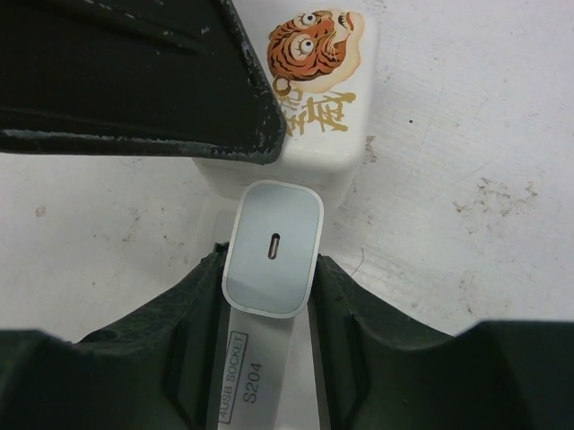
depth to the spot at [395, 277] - 0.185 m
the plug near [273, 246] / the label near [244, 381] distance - 0.052 m
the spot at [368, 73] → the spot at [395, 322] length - 0.073 m
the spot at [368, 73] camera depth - 0.115 m
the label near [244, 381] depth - 0.135 m
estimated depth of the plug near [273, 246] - 0.120 m
